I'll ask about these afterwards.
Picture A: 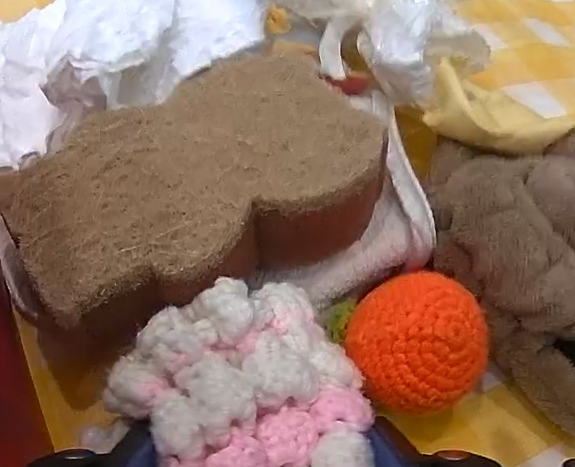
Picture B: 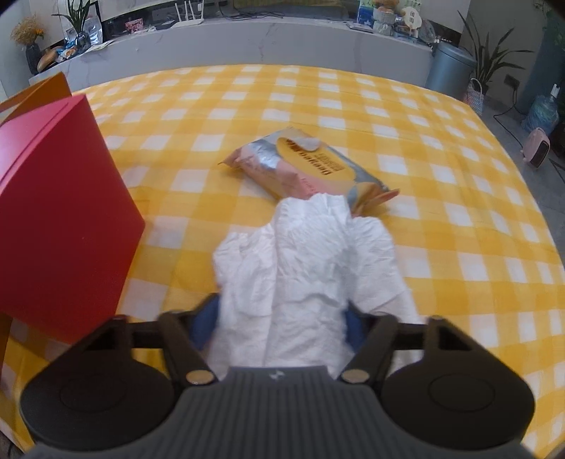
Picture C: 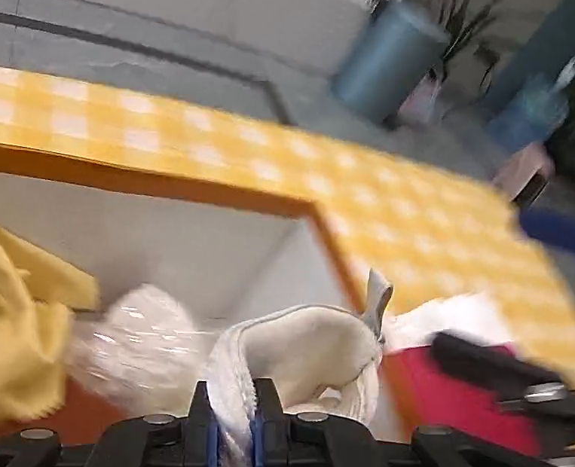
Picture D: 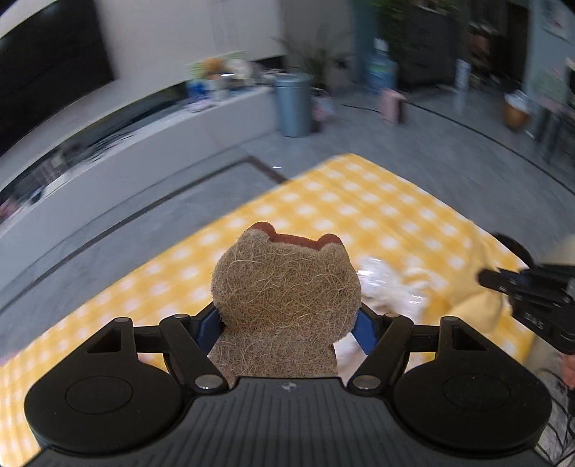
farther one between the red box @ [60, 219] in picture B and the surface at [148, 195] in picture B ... the surface at [148, 195] in picture B
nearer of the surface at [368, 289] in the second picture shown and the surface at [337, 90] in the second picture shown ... the surface at [368, 289] in the second picture shown
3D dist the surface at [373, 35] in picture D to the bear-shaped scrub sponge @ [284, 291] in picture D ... 277cm
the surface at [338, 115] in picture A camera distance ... 19cm
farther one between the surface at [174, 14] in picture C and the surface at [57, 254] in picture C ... the surface at [174, 14] in picture C
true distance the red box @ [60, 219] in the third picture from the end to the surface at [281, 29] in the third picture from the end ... 154cm
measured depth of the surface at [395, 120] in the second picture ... 27cm
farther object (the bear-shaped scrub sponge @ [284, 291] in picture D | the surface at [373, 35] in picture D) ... the surface at [373, 35] in picture D
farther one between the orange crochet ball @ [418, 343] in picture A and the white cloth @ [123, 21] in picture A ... the white cloth
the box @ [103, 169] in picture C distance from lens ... 23cm
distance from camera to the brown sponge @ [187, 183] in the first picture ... 17cm
